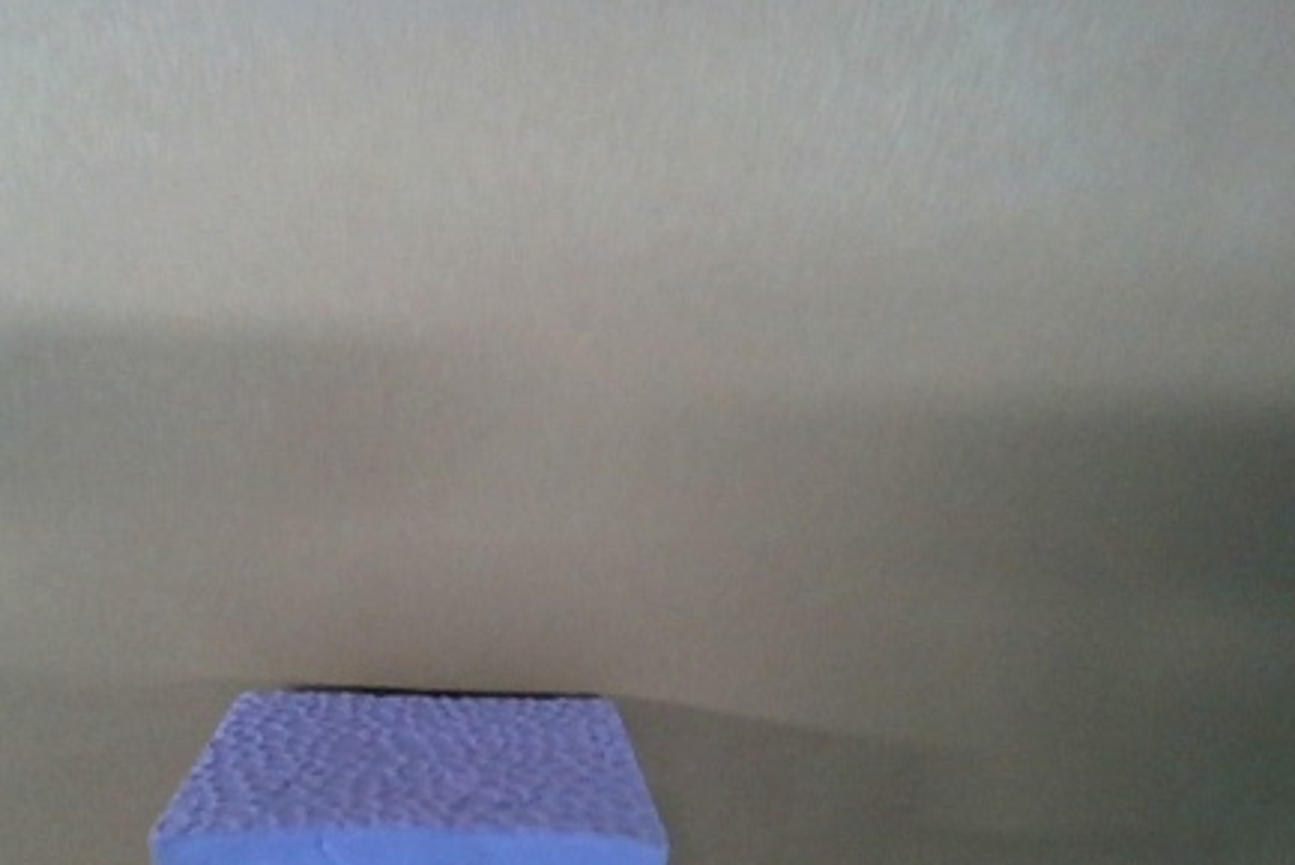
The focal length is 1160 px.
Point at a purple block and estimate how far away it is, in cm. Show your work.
Pixel: (369, 830)
Edges: (160, 825), (662, 837)
Apparent span = √((662 − 160)² + (837 − 825)²) = 502 px
True span ≈ 5.6 cm
Depth = focal length × true span ÷ apparent span = 1160 × 5.6 ÷ 502 = 12.9 cm
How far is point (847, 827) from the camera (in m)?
0.190
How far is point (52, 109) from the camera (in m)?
0.169
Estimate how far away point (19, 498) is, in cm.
18.5
